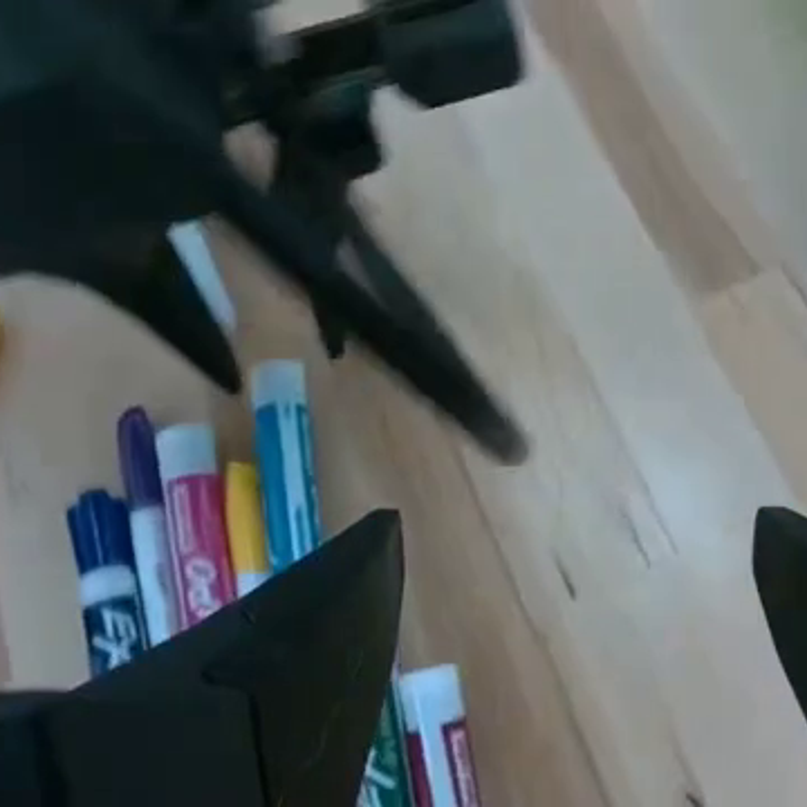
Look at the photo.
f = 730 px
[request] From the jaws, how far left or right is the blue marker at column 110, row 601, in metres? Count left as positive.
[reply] +0.137
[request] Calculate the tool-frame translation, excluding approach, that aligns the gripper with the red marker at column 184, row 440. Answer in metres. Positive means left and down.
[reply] +0.120, +0.040
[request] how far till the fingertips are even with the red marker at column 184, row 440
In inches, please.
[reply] 5.0
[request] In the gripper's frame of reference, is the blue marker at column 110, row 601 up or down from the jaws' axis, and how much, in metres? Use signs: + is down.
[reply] +0.082
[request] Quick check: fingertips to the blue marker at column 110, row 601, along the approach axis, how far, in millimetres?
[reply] 96
